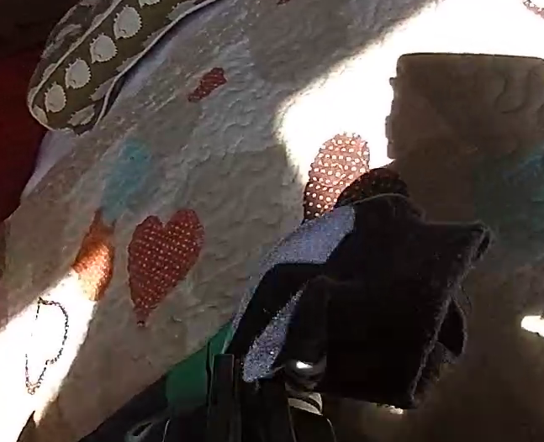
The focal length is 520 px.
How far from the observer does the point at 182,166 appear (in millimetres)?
434

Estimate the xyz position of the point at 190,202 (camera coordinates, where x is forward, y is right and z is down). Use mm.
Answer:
(404, -64, -15)

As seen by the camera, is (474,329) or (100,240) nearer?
(474,329)

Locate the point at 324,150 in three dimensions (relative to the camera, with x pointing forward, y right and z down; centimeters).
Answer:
(32.6, 3.3, -4.4)

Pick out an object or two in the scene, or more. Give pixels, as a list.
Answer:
- pants [380, 294]

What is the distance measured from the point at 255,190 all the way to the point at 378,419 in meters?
0.185

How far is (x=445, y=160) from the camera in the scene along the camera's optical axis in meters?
0.257

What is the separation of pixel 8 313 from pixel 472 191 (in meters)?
0.590

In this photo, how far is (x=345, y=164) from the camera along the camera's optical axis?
0.306m

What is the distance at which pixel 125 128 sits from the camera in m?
0.563

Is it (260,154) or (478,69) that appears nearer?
(478,69)

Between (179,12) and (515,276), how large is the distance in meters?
0.483

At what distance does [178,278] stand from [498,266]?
0.235 m

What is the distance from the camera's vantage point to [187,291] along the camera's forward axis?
363 mm

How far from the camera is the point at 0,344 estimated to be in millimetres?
587

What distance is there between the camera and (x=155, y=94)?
1.804 feet

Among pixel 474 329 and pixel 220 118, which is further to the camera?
pixel 220 118

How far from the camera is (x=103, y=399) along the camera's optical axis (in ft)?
1.259
